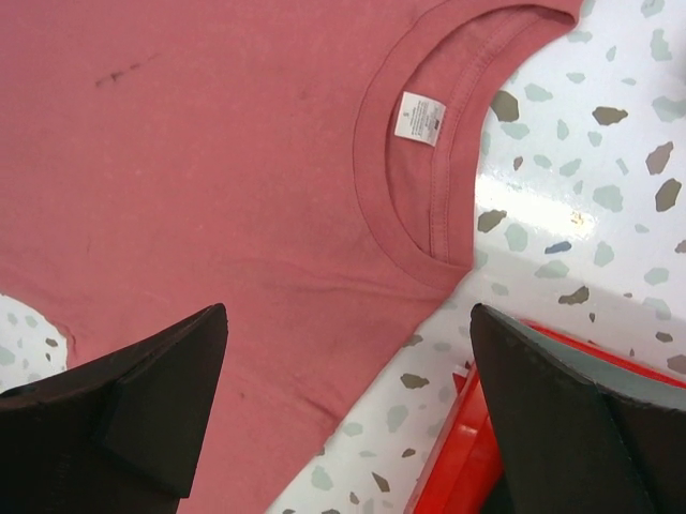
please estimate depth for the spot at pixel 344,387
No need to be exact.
roughly 0.30 m

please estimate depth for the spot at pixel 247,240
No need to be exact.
roughly 0.29 m

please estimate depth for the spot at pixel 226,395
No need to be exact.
roughly 0.31 m

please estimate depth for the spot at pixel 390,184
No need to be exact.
roughly 0.28 m

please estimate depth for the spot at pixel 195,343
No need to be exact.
roughly 0.12 m

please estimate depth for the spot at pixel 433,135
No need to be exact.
roughly 0.27 m

